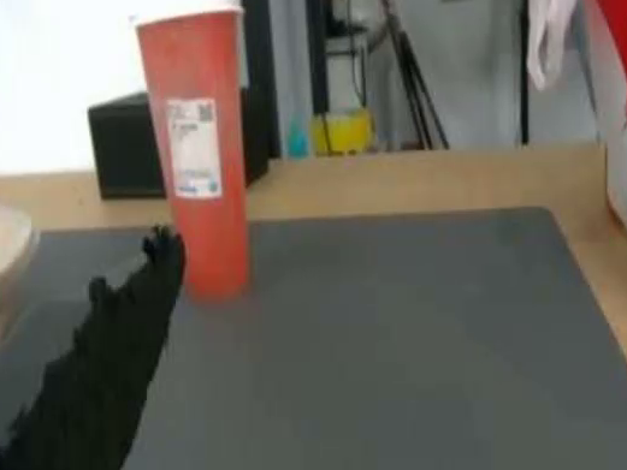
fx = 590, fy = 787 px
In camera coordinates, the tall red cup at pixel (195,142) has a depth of 0.473 metres.
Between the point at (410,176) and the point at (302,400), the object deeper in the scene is the point at (410,176).
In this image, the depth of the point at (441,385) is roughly 0.366 metres.
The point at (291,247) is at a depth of 0.600 metres.
